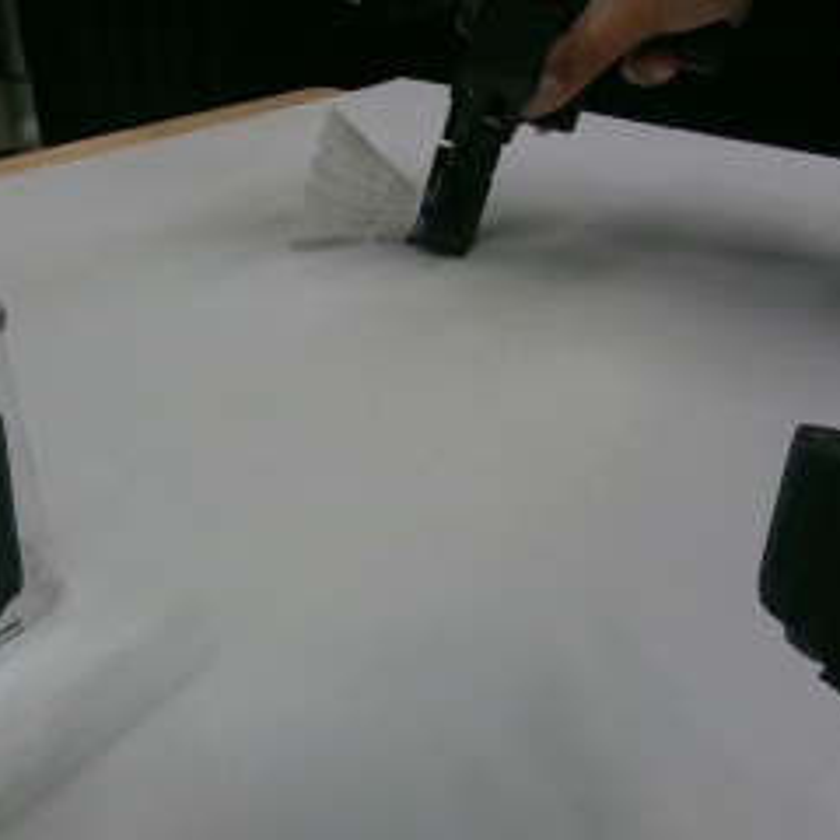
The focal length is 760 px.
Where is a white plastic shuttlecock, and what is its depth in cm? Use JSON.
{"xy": [362, 197], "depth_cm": 36.6}
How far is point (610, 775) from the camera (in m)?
0.16
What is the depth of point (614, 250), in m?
0.38
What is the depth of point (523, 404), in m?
0.27
